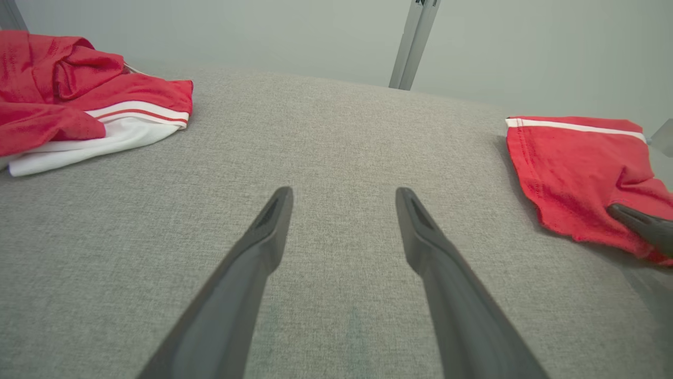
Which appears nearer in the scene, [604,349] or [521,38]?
[604,349]

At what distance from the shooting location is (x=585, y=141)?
0.250 m

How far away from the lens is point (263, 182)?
209 mm

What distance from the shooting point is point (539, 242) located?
0.205 metres

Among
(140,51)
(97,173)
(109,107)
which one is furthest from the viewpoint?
(140,51)

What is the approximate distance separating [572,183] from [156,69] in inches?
19.99

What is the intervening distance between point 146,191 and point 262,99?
0.566 feet

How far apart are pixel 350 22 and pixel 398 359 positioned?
70.9 centimetres

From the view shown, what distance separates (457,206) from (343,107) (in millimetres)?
183

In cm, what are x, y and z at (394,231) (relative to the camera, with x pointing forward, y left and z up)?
(19.3, -4.4, -3.8)

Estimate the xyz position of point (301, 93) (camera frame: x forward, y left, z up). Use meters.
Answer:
(0.343, 0.046, 0.117)

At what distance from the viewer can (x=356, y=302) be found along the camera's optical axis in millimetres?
156

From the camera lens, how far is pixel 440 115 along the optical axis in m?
0.354

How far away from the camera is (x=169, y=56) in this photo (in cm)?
67.7

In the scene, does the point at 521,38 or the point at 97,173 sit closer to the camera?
the point at 97,173

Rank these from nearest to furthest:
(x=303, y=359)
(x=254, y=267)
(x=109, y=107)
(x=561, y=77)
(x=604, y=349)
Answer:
(x=254, y=267) < (x=303, y=359) < (x=604, y=349) < (x=109, y=107) < (x=561, y=77)

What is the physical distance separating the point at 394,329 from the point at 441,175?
0.151 meters

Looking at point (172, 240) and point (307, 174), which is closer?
point (172, 240)

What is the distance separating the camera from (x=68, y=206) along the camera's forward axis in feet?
0.557

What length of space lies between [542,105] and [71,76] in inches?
43.24

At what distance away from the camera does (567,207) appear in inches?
8.57

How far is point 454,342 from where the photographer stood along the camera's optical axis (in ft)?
0.188

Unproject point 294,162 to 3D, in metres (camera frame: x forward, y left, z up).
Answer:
(0.232, 0.037, 0.017)
